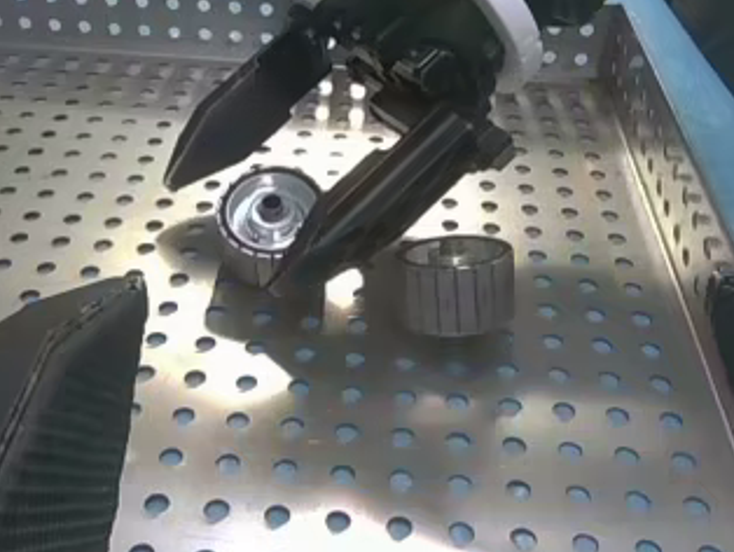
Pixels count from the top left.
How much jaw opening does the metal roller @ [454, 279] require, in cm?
approximately 3.1 centimetres

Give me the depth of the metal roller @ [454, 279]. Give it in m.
approximately 0.256 metres

